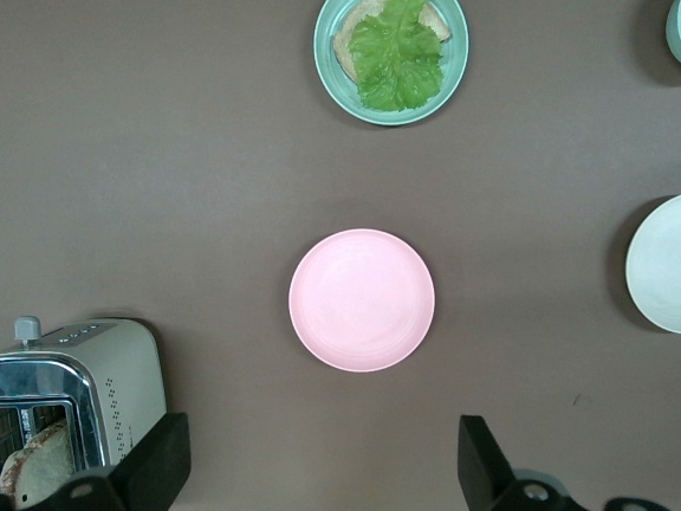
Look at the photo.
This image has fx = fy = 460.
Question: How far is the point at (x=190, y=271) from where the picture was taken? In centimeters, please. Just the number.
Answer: 65.4

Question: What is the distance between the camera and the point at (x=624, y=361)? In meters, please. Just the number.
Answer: 0.652

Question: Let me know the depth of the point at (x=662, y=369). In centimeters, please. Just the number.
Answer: 65.2

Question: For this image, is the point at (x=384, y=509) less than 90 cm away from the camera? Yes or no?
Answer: Yes

